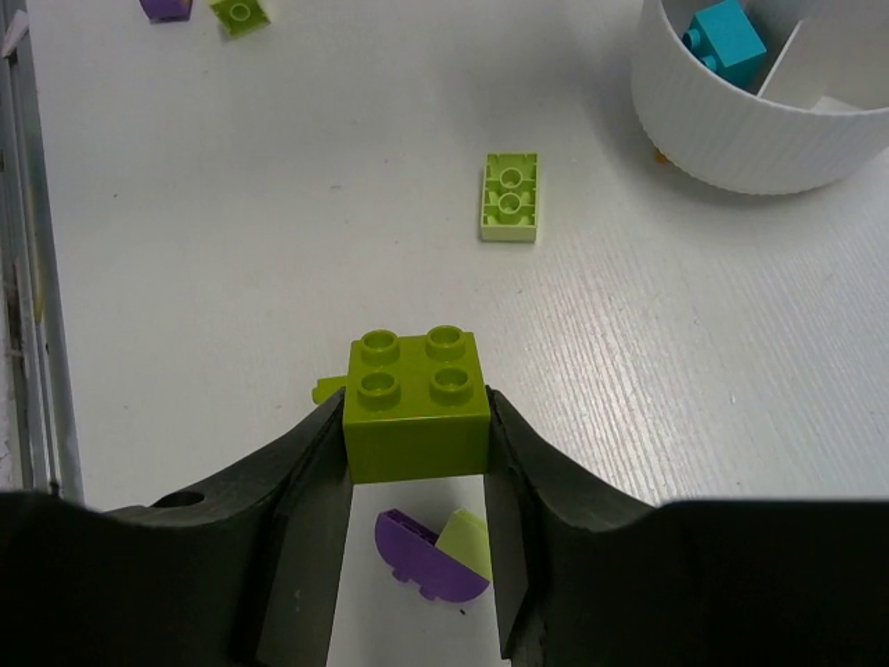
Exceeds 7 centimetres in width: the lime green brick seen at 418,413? No
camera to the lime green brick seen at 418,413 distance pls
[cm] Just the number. 11.9
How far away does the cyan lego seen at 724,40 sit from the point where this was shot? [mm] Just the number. 238
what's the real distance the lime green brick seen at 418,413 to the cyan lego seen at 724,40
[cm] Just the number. 23.0
